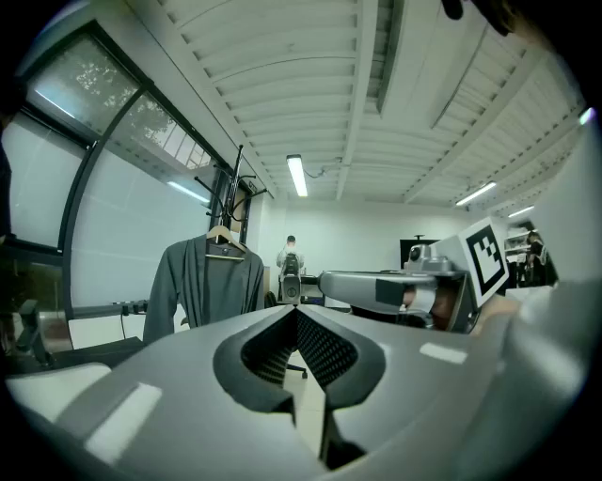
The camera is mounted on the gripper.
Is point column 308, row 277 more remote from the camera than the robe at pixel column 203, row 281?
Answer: Yes.
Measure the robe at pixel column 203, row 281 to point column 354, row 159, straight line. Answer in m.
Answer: Estimated: 2.673 metres.
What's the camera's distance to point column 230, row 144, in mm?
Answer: Around 1761 millimetres.
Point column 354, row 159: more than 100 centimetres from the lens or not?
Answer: Yes.
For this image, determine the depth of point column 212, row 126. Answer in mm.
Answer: Roughly 1397 millimetres from the viewpoint.
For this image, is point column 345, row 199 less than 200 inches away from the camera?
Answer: Yes.
